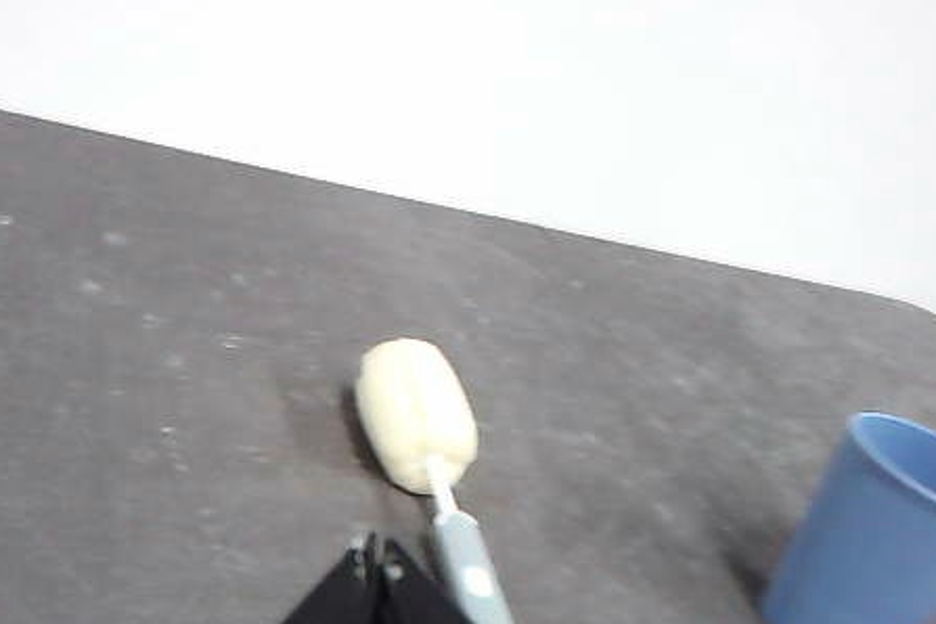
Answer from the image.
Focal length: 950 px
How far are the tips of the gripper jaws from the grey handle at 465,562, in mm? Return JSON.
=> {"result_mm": 275}
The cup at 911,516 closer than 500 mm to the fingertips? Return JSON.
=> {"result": true}
